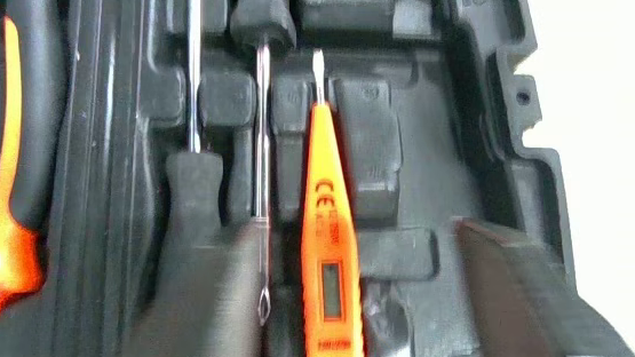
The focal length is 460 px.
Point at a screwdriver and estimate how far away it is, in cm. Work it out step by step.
Position in the image: (330, 256)
Edges: (301, 253), (357, 250)
Span in pixels = sqrt((357 - 301)^2 + (253 - 250)^2) = 56 px
Physical span: about 1.7 cm
Distance = focal length * physical span / span in pixels = 460 * 1.7 / 56 = 14.0 cm
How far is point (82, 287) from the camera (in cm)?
11.8
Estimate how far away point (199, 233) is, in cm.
12.9
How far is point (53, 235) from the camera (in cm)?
11.9
